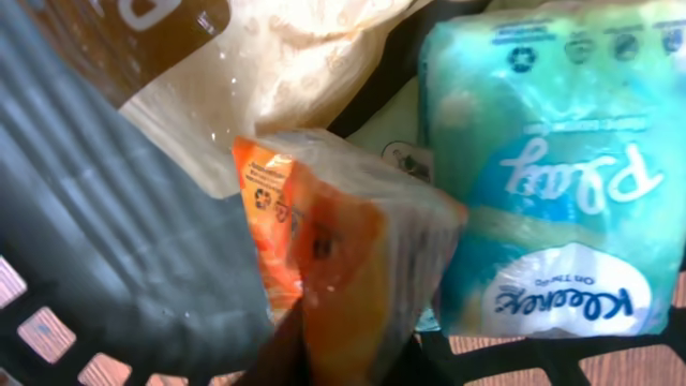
Q: Tell me if the basket at (97, 247) is nearer to the camera than 27 cm. (yes/no)
A: Yes.
Q: Of the surface at (85, 256) and the tissue pack at (557, 183), is the latter farther from the camera? (yes/no)
A: No.
Q: Estimate the distance between the camera and the surface at (100, 43). In cm, please. Answer in a sentence.
A: It's 8.4 cm away.
